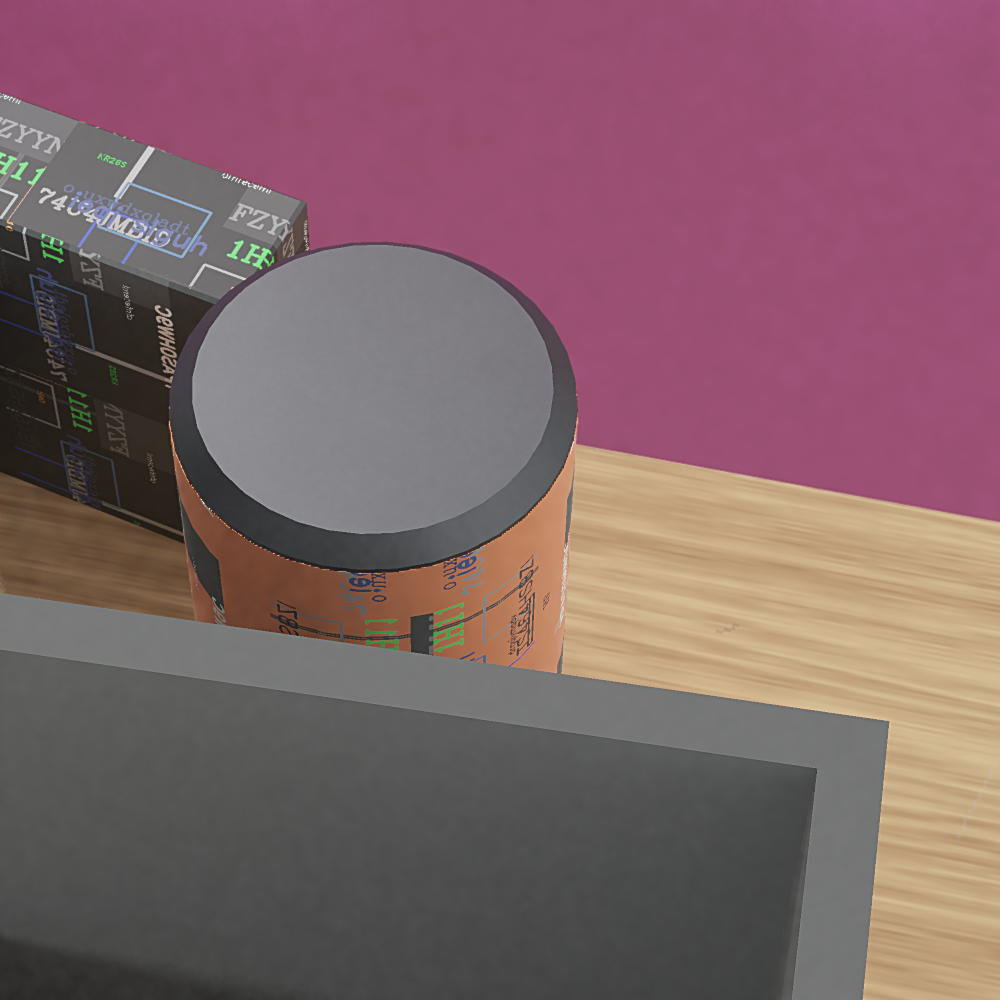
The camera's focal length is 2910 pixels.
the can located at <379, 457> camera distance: 46 centimeters
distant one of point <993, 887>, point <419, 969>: Point <993, 887>
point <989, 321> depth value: 91 centimeters
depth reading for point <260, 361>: 47 centimeters
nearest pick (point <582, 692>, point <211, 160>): Point <582, 692>
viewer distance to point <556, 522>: 47 centimeters
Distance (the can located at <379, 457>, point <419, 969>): 8 centimeters
